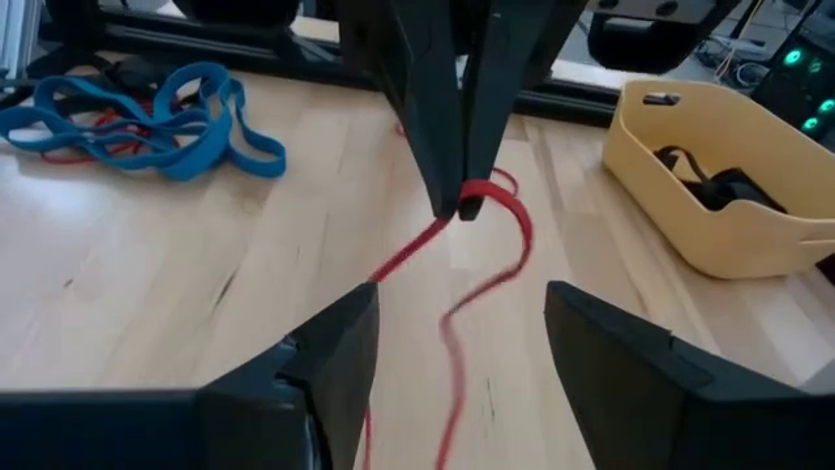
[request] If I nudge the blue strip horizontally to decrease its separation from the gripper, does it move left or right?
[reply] Right.
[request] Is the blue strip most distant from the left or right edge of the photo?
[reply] Right.
